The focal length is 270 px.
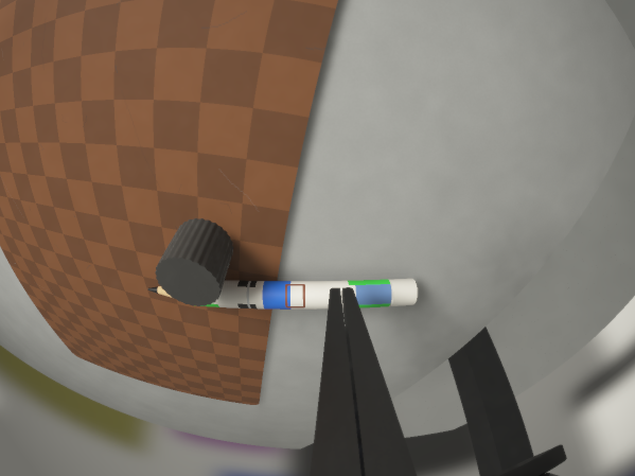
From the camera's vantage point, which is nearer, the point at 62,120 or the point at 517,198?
the point at 62,120

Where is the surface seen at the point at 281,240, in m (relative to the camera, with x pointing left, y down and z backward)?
(0.016, 0.001, -0.122)

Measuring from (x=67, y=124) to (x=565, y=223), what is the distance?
28.0 cm

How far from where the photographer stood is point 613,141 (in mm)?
84

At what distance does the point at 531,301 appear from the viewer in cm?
133.4

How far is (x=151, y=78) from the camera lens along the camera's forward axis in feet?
0.245

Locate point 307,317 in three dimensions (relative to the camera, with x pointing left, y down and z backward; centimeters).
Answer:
(0.6, 4.9, -16.2)

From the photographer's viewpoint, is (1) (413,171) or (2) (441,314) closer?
(1) (413,171)

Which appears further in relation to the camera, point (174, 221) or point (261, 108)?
point (174, 221)

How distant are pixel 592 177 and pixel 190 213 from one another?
0.738ft

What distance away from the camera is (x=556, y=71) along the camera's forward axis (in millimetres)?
70

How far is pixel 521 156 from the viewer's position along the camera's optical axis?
0.319 feet

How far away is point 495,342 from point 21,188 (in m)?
2.312

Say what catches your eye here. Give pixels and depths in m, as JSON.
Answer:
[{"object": "cap", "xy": [195, 263], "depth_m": 0.094}, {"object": "marker", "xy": [311, 294], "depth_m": 0.128}]

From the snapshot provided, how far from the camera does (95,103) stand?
0.076m

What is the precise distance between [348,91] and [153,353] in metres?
0.249

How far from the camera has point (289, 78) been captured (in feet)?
0.262

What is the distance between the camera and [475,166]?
102mm
